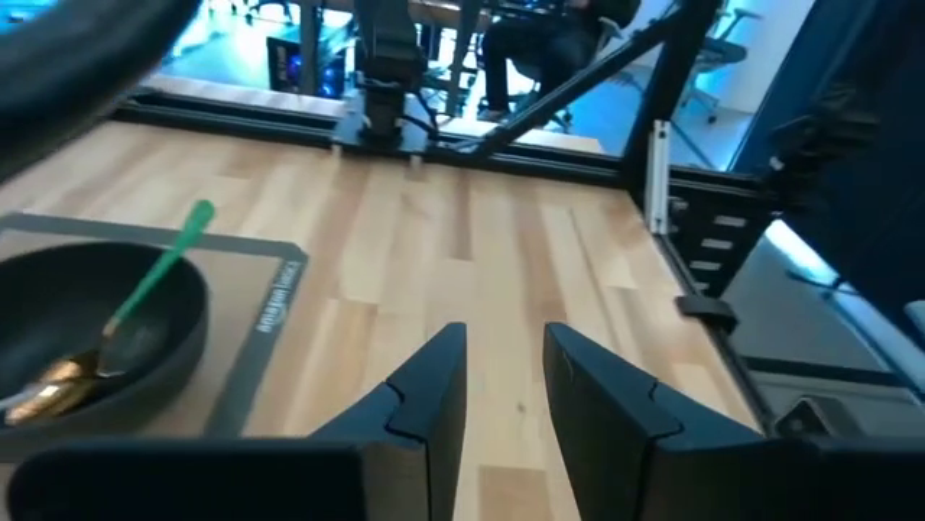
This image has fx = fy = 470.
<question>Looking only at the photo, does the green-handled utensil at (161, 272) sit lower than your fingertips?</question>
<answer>no</answer>
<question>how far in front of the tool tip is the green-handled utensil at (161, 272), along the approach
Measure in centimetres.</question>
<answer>roughly 19.5cm</answer>
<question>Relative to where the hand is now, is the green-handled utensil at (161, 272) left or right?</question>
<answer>left</answer>
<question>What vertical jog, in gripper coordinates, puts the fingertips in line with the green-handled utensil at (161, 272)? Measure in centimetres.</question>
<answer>down by 5.7cm</answer>
